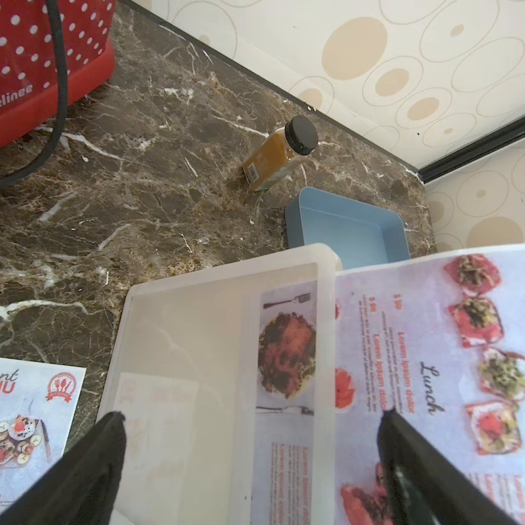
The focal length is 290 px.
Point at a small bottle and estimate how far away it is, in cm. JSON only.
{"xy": [284, 150], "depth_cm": 35.3}
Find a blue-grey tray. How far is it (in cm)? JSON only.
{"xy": [363, 232], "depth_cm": 54.5}
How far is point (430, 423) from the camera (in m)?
0.12
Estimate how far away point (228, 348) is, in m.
0.18
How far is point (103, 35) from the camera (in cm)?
27.7
